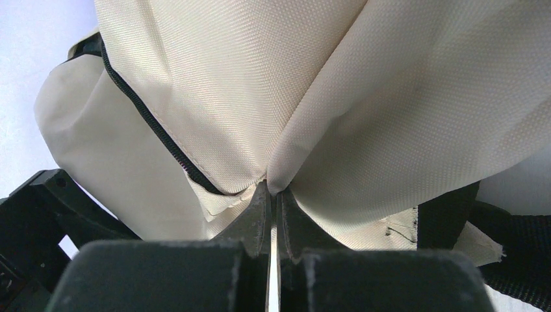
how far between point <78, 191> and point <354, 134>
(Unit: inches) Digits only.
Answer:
8.2
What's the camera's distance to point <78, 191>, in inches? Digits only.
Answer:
8.3
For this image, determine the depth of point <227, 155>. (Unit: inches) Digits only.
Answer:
6.3
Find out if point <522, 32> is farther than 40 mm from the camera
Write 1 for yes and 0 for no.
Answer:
1
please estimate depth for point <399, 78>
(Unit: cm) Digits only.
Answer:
10.9
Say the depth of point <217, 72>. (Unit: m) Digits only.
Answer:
0.138
